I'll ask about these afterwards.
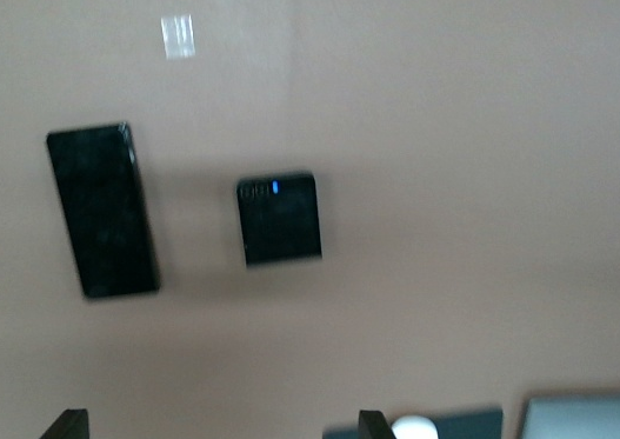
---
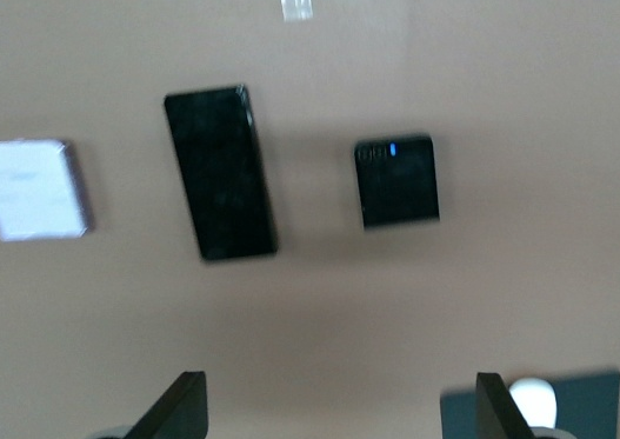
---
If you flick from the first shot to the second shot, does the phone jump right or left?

Right

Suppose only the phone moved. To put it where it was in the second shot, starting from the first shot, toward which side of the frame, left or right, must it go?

Right

